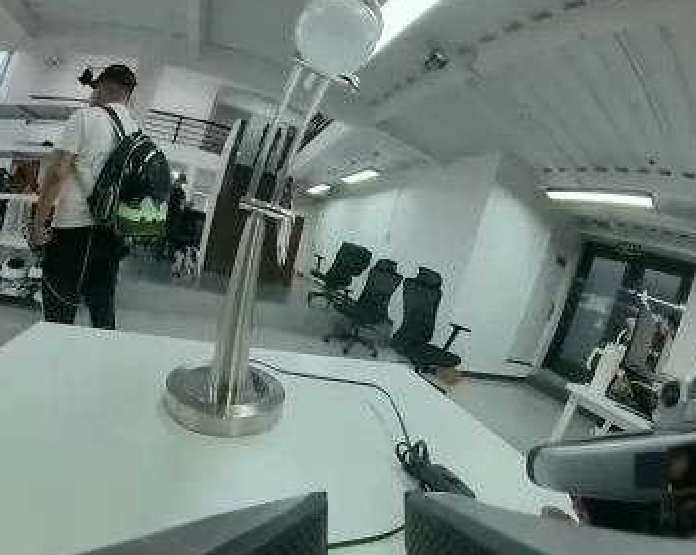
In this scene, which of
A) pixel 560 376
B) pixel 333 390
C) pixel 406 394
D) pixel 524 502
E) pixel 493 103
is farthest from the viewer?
pixel 560 376

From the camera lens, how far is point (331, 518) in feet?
0.67

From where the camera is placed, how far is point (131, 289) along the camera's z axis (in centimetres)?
289.4

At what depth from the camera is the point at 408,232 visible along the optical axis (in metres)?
4.28

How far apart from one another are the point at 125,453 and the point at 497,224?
3.78 m

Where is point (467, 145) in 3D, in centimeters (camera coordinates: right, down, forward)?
(143.5, -168.6, 355.2)

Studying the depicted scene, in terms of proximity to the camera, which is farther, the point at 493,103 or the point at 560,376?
the point at 560,376

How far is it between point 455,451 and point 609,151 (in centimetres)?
345.7

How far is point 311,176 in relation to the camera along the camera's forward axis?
6.16m

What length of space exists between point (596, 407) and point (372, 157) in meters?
4.64

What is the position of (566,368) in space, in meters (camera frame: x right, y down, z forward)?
(3.461, 1.279, 3.896)

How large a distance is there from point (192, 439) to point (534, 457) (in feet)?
1.01

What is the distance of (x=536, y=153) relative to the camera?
10.022 feet

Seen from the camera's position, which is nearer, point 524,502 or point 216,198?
point 524,502

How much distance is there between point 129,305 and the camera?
2871 mm

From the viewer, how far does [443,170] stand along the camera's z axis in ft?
13.04

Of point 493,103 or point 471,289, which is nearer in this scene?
point 493,103

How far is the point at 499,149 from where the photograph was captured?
10.651 feet

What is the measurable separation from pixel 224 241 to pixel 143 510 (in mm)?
5482

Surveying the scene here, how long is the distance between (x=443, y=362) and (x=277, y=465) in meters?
2.44

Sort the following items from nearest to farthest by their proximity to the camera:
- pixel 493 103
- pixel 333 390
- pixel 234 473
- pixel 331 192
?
pixel 234 473
pixel 333 390
pixel 493 103
pixel 331 192

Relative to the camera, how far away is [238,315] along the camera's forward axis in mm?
324

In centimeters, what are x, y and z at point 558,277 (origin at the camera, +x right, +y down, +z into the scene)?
(320.6, -13.6, 406.0)
